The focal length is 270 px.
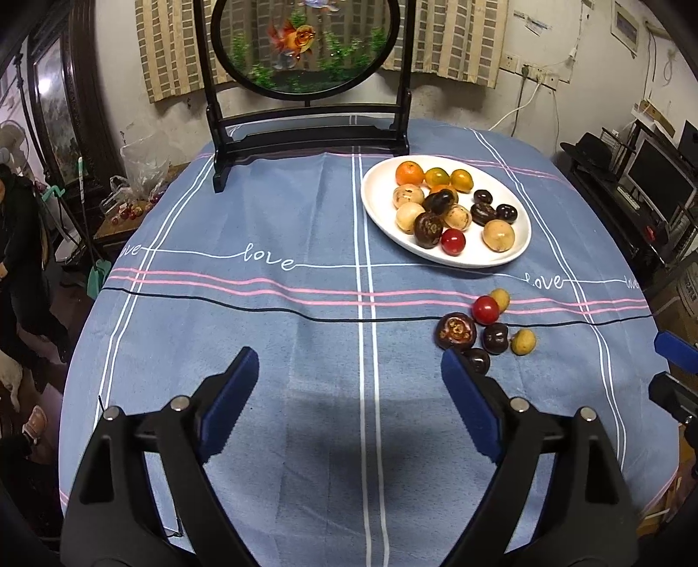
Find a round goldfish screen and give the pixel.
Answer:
(306, 44)

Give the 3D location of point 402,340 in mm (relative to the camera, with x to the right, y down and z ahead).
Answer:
(53, 63, 258)

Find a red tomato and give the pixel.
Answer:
[485,310]

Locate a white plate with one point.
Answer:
(376, 205)

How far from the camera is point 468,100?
0.885m

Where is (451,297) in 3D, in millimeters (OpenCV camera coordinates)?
(117, 23, 288)

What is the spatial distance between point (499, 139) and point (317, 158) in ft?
1.549

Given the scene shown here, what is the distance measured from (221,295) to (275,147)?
1.031 ft

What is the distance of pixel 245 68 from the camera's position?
12.57 inches

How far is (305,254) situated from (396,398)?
7.72 inches

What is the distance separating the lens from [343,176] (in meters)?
0.430

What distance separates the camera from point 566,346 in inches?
9.30

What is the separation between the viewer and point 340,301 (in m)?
0.285

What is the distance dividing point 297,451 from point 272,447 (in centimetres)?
2.3

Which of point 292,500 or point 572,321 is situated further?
point 572,321

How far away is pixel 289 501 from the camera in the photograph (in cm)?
15.7

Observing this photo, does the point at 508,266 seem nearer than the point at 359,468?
No

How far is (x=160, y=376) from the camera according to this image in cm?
21.6

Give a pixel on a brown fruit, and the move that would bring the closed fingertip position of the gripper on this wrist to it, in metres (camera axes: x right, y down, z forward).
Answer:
(455, 332), offset (0.102, 0.018, 0.109)

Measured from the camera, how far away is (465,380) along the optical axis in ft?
0.293

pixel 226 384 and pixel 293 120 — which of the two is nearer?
pixel 226 384
